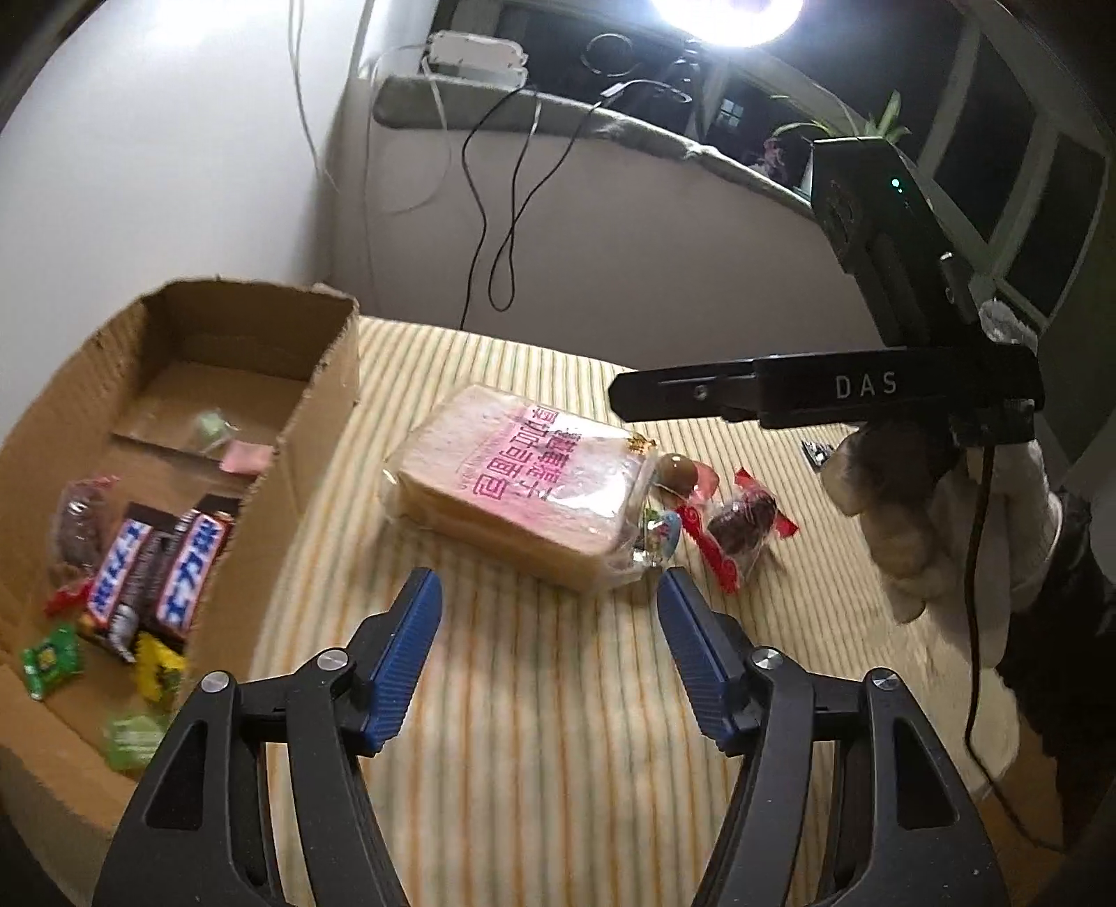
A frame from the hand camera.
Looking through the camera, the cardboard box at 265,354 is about 0.218 m away.
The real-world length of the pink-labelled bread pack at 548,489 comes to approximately 0.115 m.
